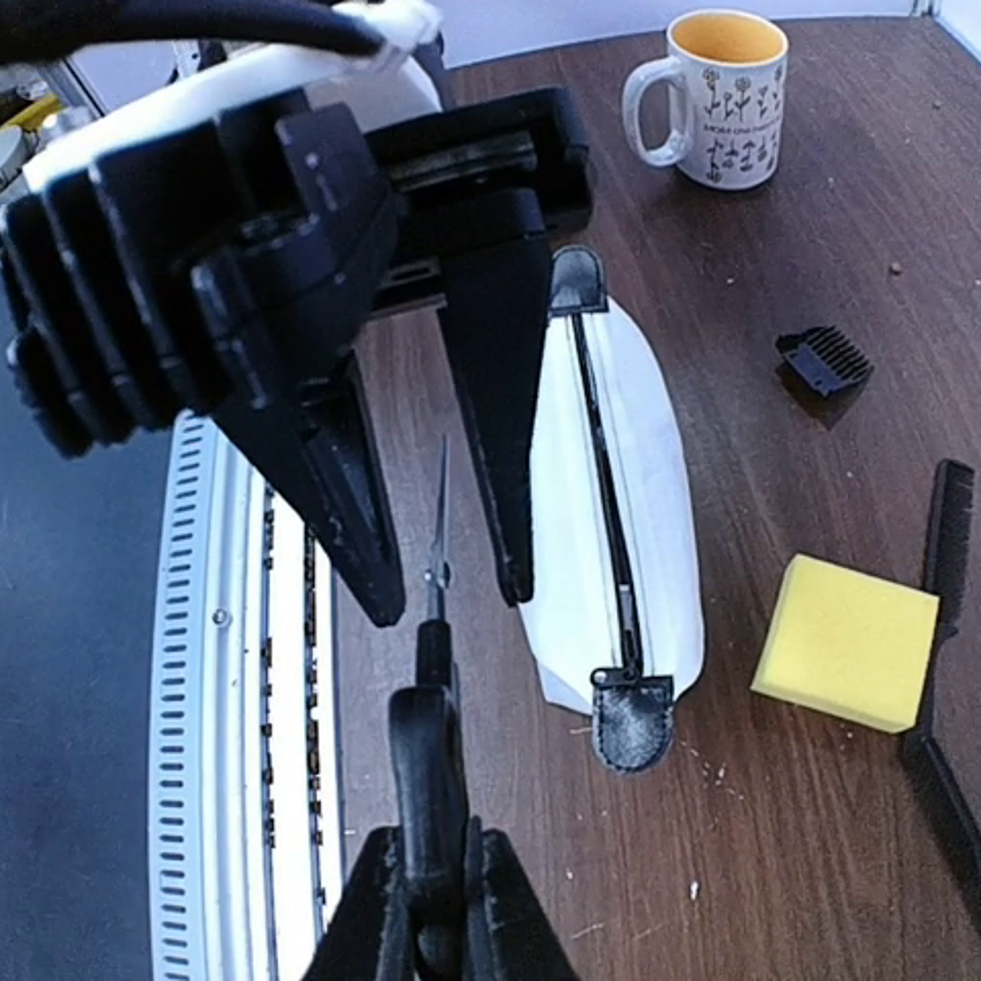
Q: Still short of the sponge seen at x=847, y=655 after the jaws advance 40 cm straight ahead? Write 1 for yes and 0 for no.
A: 0
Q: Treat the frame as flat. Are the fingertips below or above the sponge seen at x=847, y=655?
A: Below.
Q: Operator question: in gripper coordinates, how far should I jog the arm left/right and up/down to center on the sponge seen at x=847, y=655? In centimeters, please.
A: Right 20.4 cm / down 10.5 cm.
